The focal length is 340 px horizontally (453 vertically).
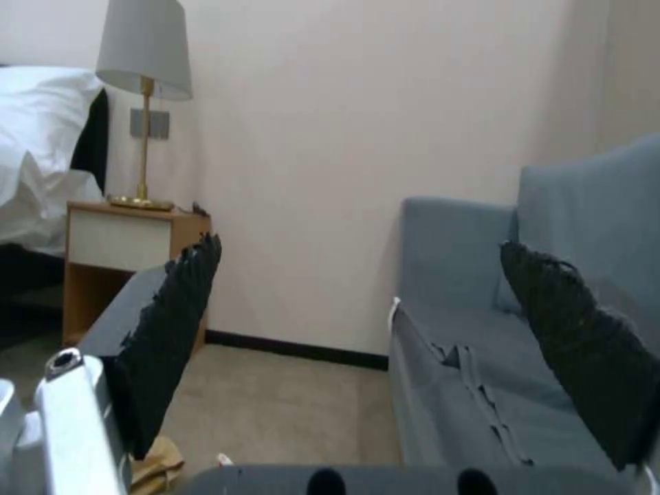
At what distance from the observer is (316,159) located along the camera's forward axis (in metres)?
1.474

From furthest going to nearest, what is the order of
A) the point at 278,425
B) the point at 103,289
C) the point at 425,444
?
1. the point at 103,289
2. the point at 278,425
3. the point at 425,444

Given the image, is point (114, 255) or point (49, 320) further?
point (49, 320)

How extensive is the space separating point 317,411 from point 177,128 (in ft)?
3.641

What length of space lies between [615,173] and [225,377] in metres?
1.301

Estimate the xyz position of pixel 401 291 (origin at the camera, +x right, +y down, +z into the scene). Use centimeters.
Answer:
(27.4, 12.5, 130.9)

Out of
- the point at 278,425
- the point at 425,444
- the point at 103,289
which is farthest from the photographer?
the point at 103,289

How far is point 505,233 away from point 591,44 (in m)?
0.721

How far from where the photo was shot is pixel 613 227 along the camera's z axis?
853mm

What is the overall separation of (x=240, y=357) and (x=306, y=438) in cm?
53.7

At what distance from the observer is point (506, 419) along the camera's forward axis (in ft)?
1.478

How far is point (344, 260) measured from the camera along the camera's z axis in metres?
1.482

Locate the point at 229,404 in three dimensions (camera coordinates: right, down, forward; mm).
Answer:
(-333, 382, 1090)

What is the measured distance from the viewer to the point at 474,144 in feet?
4.676

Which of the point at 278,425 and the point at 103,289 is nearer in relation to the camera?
the point at 278,425

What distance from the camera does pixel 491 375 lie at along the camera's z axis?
0.562 metres

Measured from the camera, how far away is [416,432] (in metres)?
0.615

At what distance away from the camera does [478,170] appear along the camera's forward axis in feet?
4.690

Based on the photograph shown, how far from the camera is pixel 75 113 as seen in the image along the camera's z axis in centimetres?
136.3

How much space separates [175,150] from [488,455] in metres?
1.519

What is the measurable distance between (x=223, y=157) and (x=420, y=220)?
2.885 ft

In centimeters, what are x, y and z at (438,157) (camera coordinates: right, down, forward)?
(46.1, -29.1, 143.8)
